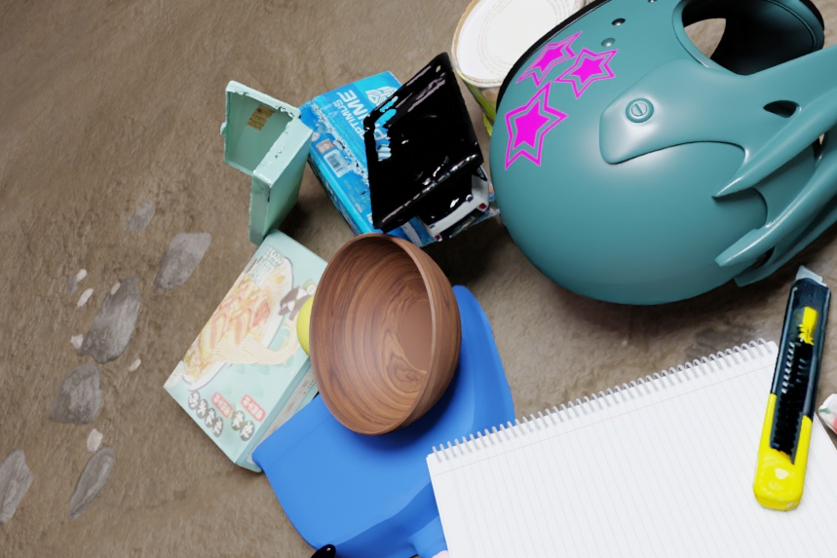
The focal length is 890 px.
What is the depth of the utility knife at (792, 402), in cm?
55.8
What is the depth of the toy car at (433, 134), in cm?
68.8
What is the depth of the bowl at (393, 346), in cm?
66.8
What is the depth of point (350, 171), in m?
0.76
